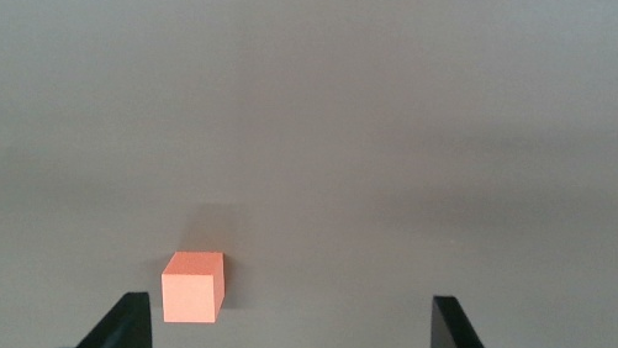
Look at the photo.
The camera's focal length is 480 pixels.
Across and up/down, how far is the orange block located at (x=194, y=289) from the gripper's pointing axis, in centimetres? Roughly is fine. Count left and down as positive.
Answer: (14, 17)
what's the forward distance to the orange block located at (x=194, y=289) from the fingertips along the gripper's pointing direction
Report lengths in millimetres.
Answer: 374
